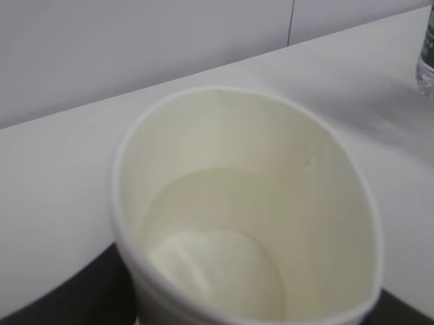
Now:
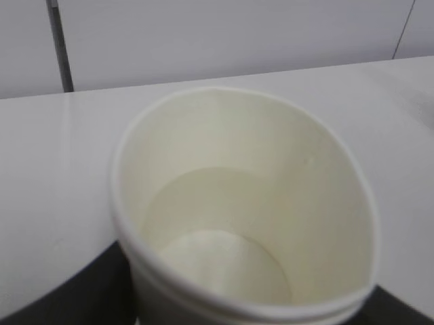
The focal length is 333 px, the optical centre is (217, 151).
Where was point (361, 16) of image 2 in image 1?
[250, 12]
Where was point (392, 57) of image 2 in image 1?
[288, 44]
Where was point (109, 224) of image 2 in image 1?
[12, 281]
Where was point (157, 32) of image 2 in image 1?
[44, 61]
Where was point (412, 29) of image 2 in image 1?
[300, 16]
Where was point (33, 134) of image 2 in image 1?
out of view
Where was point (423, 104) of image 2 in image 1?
[312, 91]
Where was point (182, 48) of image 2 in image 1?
[76, 72]
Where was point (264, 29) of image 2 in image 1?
[157, 40]
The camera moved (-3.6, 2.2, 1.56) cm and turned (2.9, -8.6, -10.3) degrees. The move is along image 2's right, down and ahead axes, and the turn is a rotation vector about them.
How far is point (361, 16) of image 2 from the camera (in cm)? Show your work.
Same point in image 1: (250, 12)
Lens distortion: small
Corrected for the turn = (250, 12) rotated by (-2.9, 8.6, 10.3) degrees = (324, 40)
Shift in x = 324 - 361 = -37 px
Pixels from centre = 324 - 217 = 107 px
Depth = (focal length * move right - pixels from centre * move ahead) / shift = (333 * (-3.6) - 107 * 1.56) / (-37) = (-1198.8 - 166.92) / (-37) = -1365.72 / (-37) = 36.9 cm
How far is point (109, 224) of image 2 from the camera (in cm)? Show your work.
Same point in image 1: (12, 281)
Lens distortion: small
Corrected for the turn = (12, 281) rotated by (-2.9, 8.6, 10.3) degrees = (53, 257)
Shift in x = 53 - 109 = -56 px
Pixels from centre = 53 - 217 = -164 px
Depth = (focal length * move right - pixels from centre * move ahead) / shift = (333 * (-3.6) - (-164) * 1.56) / (-56) = (-1198.8 - (-255.84)) / (-56) = -942.96 / (-56) = 16.8 cm
